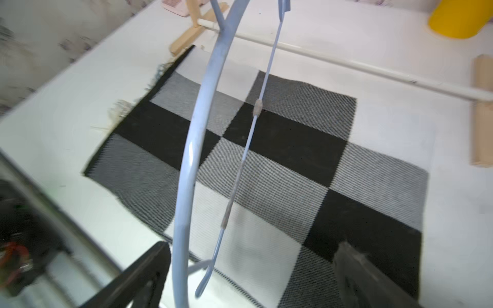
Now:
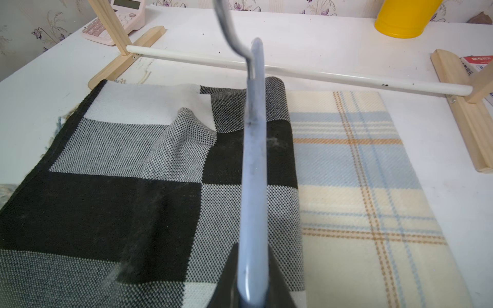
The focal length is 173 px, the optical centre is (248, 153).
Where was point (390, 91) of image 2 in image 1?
[418, 89]
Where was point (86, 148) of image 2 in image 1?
[173, 94]
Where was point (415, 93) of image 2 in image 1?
[442, 93]
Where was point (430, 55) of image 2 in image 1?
[473, 59]
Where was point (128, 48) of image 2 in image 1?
[199, 20]
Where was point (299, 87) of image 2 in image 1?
[336, 74]
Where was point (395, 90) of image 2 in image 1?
[423, 88]
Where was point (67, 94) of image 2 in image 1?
[153, 54]
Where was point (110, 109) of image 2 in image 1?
[188, 69]
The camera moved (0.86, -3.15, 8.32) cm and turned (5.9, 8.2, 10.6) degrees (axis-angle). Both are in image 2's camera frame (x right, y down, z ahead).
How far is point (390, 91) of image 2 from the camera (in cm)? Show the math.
Same point in image 1: (418, 89)
Lens distortion: small
Without the rotation = (418, 89) rotated by (-5.9, -8.2, -10.6) degrees = (360, 91)
Parallax in x = 360 − 390 = -30 px
Pixels from centre = 360 − 248 = 112 px
Depth = (focal length × move right − pixels from centre × move ahead) / parallax = (173 × 0.86 − 112 × 8.32) / (-30) = (148.78 − 931.84) / (-30) = -783.06 / (-30) = 26.1 cm
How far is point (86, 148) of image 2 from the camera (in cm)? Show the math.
Same point in image 1: (173, 94)
Lens distortion: small
Without the rotation = (173, 94) rotated by (-5.9, -8.2, -10.6) degrees = (135, 127)
Parallax in x = 135 − 86 = 49 px
Pixels from centre = 135 − 248 = -113 px
Depth = (focal length × move right − pixels from centre × move ahead) / parallax = (173 × 0.86 − (-113) × 8.32) / 49 = (148.78 − (-940.16)) / 49 = 1088.94 / 49 = 22.2 cm
